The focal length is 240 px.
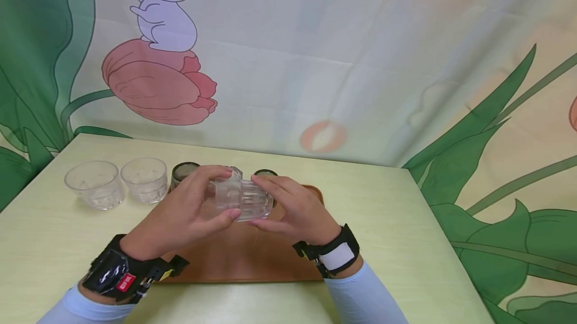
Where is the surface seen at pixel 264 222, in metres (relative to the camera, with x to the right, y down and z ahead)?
(-0.045, 0.104, 0.366)

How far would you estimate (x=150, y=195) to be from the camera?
0.525m

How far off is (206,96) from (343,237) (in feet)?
1.530

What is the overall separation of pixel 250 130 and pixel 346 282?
461mm

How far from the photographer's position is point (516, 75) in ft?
1.659

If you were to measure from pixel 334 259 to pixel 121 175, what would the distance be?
0.453 metres

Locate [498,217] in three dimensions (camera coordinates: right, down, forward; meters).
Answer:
(0.435, 0.136, 0.516)

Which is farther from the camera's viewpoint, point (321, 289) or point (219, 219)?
point (321, 289)

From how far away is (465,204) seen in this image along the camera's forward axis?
23.80 inches

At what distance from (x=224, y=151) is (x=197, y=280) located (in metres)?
0.397

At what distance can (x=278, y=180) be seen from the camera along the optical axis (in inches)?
14.74

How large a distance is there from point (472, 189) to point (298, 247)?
46.8 cm

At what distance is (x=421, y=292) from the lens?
1.750ft

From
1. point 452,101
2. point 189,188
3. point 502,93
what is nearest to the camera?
point 189,188

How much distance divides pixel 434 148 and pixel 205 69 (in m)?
0.669

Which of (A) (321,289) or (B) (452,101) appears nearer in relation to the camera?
(A) (321,289)

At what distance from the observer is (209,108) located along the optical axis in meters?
0.604

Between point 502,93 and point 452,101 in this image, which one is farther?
point 452,101

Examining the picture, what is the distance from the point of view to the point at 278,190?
35.2 cm

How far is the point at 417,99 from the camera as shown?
0.646 metres

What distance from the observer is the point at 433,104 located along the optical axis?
26.04 inches

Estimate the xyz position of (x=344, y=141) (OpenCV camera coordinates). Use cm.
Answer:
(15.7, -6.6, 75.1)

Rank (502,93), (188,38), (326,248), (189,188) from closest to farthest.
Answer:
(189,188) < (326,248) < (188,38) < (502,93)
